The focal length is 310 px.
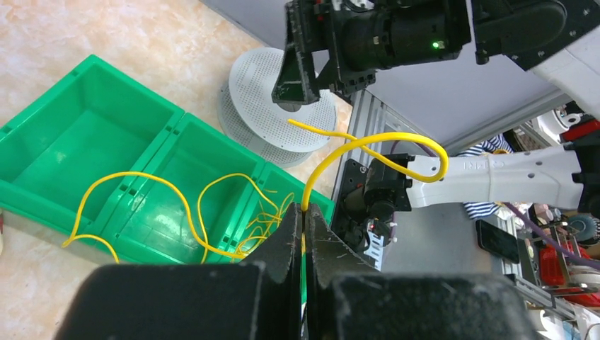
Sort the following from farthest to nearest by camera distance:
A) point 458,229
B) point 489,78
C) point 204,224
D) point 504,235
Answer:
point 504,235, point 458,229, point 489,78, point 204,224

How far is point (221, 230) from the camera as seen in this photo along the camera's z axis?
0.38 meters

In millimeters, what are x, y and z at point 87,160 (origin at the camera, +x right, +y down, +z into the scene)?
(-272, -12, 378)

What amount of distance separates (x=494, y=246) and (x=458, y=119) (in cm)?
32.2

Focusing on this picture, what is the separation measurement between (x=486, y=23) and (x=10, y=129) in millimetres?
429

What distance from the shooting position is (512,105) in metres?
0.68

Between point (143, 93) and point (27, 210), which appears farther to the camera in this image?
point (143, 93)

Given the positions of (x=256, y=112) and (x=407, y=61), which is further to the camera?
(x=256, y=112)

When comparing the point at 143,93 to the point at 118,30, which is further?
the point at 118,30

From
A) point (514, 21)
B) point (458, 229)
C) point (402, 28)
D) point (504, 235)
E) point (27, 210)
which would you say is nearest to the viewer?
point (514, 21)

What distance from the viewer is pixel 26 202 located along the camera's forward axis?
30.2 cm

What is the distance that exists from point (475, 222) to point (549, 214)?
2.39 m

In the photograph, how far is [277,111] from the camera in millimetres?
485

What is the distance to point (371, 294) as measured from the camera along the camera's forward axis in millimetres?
36

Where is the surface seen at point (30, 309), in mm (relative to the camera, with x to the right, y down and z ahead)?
(-276, 140, 304)

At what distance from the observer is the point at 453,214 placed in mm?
728

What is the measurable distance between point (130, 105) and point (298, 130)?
0.24m

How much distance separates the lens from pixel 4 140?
28.4 cm

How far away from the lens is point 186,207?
381 millimetres

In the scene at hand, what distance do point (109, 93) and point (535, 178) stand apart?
1.740 ft

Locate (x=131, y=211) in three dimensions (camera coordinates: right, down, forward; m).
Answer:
(-0.196, 0.047, 0.343)

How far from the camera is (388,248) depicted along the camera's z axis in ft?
1.91

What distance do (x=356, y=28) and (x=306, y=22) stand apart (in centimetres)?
5.0
